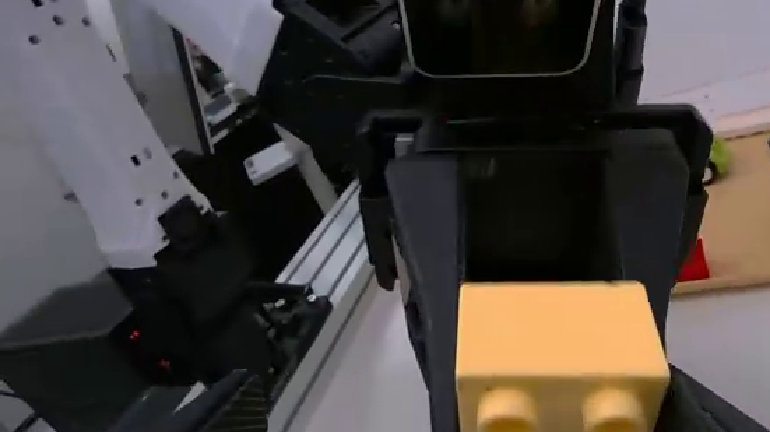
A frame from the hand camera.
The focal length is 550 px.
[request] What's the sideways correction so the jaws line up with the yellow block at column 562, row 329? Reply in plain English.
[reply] Compared with the fingertips, the yellow block sits off to the side by 18mm to the right.
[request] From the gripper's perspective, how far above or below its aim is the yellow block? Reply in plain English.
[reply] In the end effector frame, the vertical misalignment between the approach axis and the yellow block is 14mm up.
